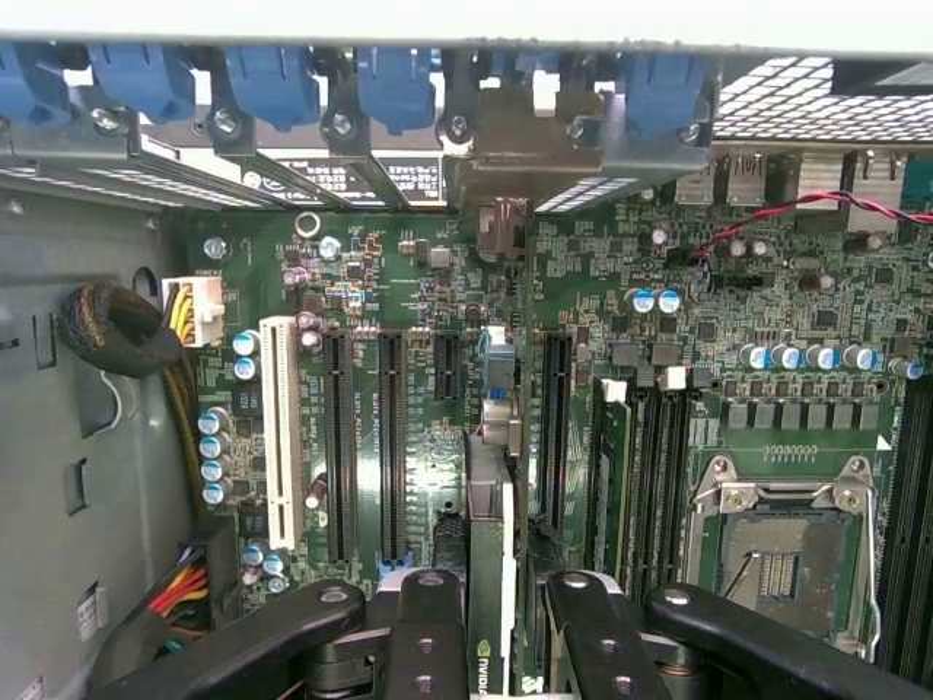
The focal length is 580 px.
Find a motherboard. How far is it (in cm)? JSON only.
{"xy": [688, 419], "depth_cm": 21.9}
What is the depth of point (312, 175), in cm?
13.3
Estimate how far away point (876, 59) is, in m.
0.062
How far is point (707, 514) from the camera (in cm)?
22.7
